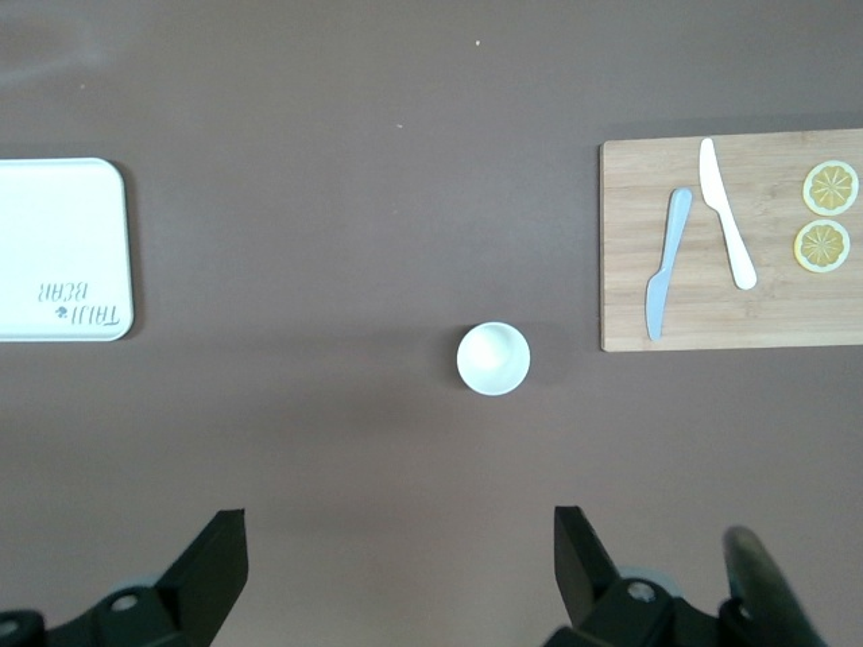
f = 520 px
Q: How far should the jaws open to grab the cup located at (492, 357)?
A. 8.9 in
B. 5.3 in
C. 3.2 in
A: C
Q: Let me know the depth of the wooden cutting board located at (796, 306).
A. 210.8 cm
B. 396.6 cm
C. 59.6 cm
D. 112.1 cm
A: C
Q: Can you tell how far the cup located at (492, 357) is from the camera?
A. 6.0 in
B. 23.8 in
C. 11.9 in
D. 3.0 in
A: B
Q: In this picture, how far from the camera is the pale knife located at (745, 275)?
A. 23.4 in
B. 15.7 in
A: A
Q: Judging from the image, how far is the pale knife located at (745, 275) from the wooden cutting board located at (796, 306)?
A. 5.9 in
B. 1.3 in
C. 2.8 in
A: C
